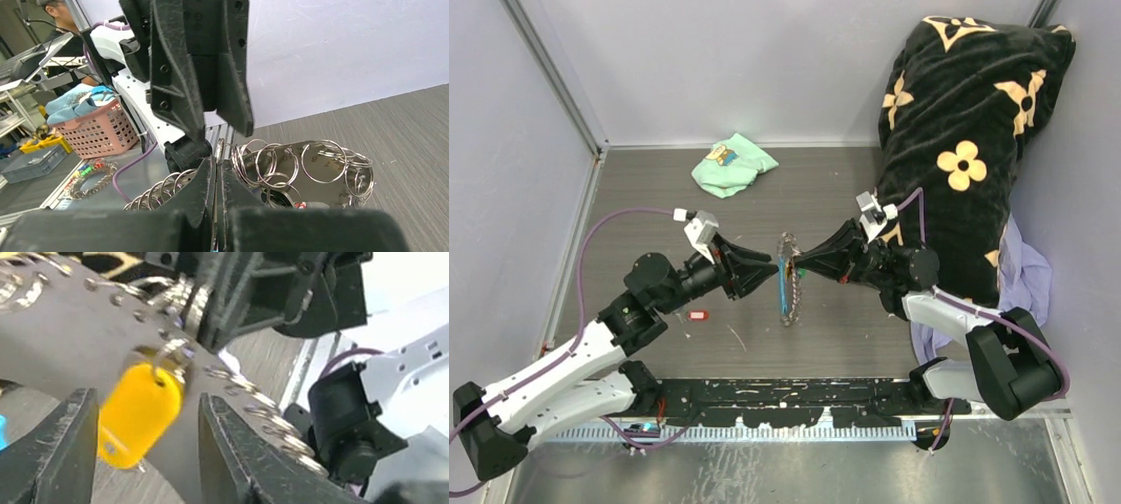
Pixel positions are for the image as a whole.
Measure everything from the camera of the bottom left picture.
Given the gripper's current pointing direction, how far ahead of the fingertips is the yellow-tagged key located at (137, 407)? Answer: The approach-axis offset between the TCP and the yellow-tagged key located at (137, 407) is 1.4 cm.
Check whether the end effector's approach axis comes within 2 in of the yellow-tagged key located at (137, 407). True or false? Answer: true
